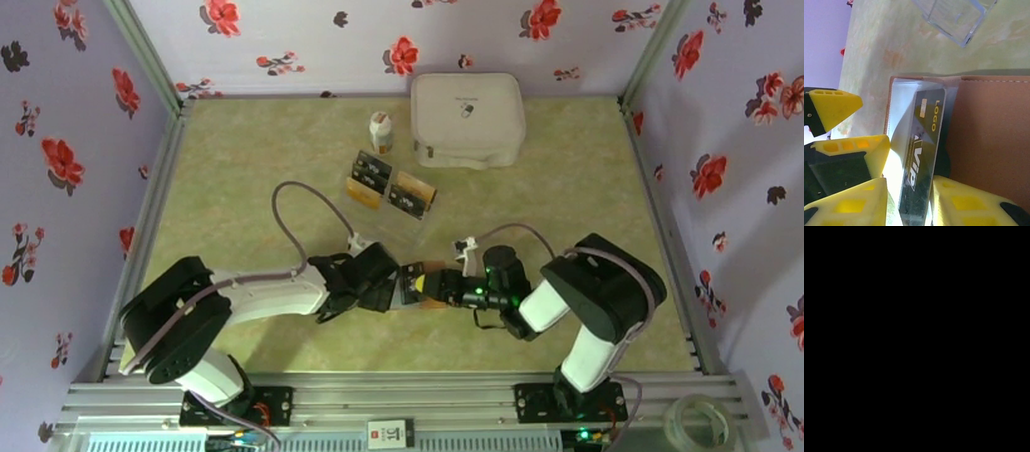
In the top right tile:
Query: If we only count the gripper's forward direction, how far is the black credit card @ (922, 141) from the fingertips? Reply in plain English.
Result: I'd say 0.5 inches.
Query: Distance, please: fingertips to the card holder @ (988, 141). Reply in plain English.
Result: Approximately 1.8 inches.
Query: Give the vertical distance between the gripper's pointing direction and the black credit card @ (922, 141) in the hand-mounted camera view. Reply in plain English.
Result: The black credit card @ (922, 141) is 0.7 inches up.
